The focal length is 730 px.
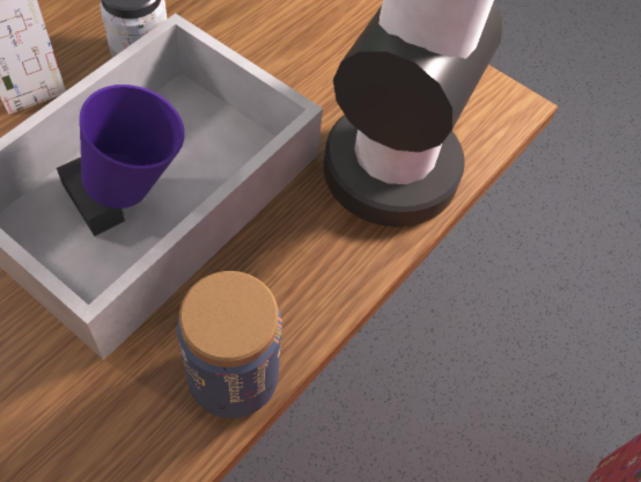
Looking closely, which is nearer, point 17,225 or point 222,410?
point 222,410

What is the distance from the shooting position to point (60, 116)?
0.689m

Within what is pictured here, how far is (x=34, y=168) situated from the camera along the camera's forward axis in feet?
2.304

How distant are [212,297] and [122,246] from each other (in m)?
0.194

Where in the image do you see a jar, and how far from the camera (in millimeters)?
[130,8], 723 millimeters

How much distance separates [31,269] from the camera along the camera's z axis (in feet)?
1.938

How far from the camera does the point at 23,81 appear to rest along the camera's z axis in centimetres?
74.2

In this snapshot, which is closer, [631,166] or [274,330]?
[274,330]

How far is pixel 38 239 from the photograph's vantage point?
2.255 feet

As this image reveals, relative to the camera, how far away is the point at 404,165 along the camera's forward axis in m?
0.687

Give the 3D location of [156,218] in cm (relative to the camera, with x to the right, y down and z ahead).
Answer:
(-16.1, -2.2, 70.9)

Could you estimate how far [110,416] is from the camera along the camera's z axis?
0.609m

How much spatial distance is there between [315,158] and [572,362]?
84.7 centimetres

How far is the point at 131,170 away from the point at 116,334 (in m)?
0.141

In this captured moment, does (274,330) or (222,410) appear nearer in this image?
(274,330)

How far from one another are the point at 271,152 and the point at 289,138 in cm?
2.4

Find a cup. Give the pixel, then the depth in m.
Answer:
[127, 139], 0.689 m

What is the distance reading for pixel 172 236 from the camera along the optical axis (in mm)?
617

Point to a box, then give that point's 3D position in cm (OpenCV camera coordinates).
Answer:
(85,203), at (-22.2, -3.5, 67.7)

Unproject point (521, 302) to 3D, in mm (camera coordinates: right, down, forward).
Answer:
(393, 121, 1448)
